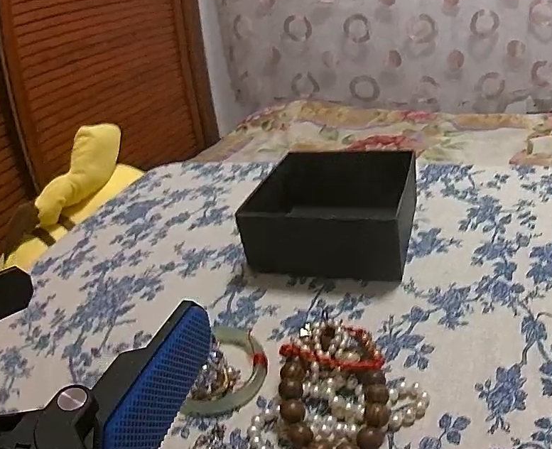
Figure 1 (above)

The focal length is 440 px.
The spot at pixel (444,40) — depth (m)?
1.90 m

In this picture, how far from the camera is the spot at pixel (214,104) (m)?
2.45 m

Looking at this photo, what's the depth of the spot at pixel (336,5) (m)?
2.02 m

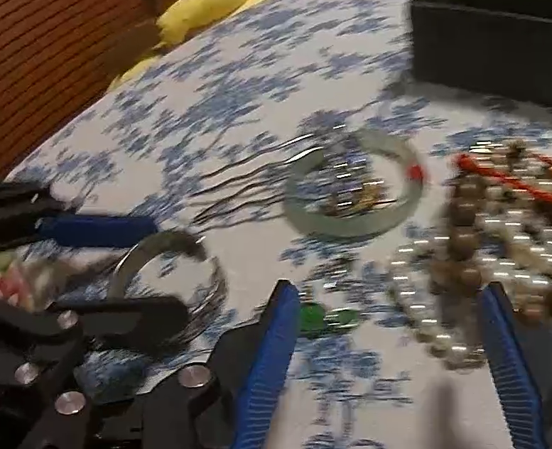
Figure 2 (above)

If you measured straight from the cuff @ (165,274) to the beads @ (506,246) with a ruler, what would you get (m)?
0.16 m

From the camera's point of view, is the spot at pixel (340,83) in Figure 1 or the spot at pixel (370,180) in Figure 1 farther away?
the spot at pixel (340,83) in Figure 1

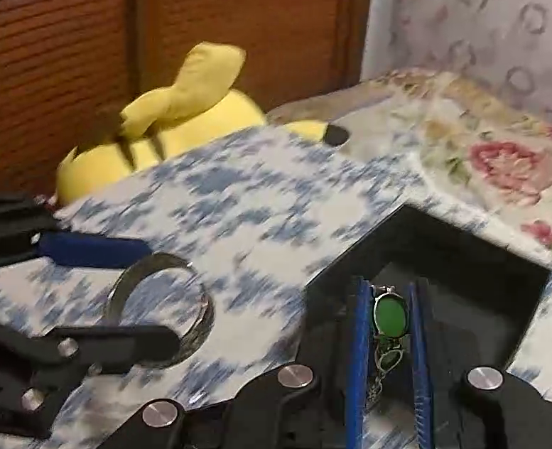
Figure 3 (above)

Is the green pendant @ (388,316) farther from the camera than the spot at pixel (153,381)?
no

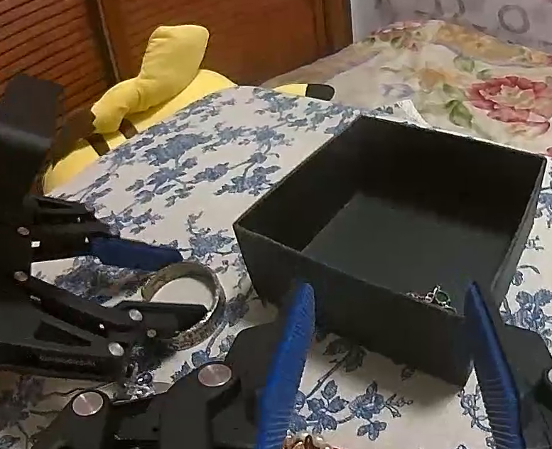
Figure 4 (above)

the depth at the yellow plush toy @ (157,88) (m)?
0.67 m

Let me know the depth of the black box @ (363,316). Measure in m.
0.19 m

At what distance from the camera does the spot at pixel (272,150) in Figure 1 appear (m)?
1.34 m

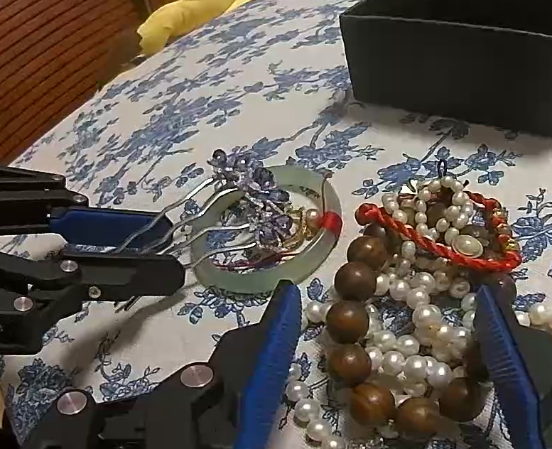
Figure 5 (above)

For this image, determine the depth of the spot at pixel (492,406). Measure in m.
0.12 m

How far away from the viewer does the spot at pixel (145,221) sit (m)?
0.20 m

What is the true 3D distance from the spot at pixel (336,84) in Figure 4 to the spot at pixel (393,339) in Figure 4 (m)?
0.93 m

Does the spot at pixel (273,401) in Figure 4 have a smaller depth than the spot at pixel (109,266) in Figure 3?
yes

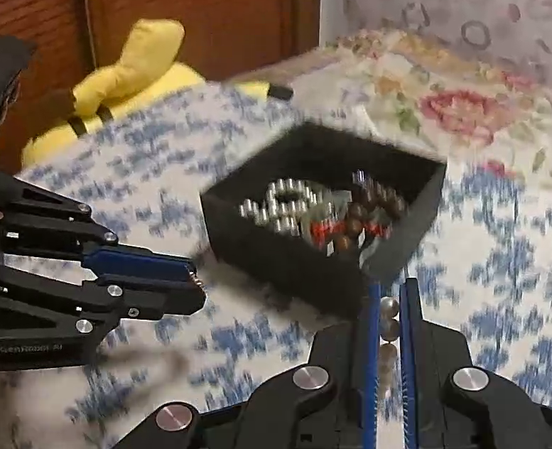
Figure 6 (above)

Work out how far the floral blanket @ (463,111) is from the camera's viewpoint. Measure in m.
1.08 m

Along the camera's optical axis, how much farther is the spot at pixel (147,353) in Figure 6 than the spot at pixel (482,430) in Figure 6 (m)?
0.20 m

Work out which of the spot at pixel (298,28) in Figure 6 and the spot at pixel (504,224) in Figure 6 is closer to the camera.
the spot at pixel (504,224) in Figure 6

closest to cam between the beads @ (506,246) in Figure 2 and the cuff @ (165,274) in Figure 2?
the beads

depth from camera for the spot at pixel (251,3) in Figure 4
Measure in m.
1.08 m

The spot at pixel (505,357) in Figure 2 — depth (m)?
0.08 m

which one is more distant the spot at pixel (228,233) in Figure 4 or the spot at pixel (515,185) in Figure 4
the spot at pixel (228,233) in Figure 4

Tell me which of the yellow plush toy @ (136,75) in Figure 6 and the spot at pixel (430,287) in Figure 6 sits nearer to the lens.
the spot at pixel (430,287) in Figure 6

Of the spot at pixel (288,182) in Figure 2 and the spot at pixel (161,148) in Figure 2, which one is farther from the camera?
the spot at pixel (161,148) in Figure 2

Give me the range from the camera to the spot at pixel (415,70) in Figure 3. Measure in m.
1.39 m

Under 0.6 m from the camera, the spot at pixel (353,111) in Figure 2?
yes

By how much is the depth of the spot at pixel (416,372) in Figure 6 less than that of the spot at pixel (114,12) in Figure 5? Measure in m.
0.76 m

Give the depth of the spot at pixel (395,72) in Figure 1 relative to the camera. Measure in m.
2.08 m

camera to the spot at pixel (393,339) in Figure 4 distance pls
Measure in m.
0.19 m

